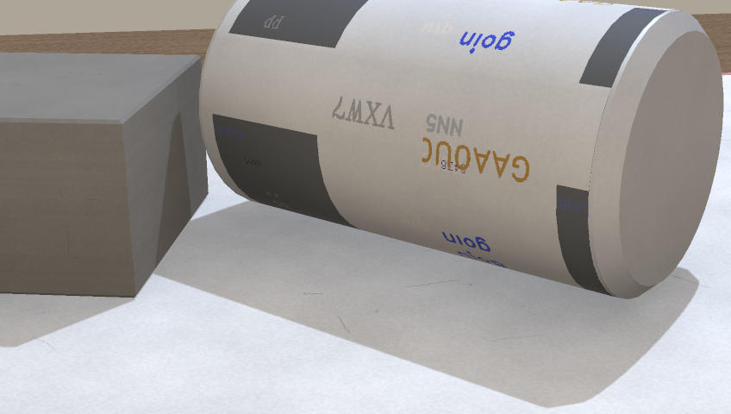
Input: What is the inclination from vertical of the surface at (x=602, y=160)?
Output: 10 degrees
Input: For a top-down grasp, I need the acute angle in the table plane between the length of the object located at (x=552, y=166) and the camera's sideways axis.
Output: 37 degrees
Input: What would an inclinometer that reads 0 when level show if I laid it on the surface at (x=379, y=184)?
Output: 74 degrees
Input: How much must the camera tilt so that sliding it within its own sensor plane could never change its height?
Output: 71 degrees
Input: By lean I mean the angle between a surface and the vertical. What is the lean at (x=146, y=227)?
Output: 0 degrees
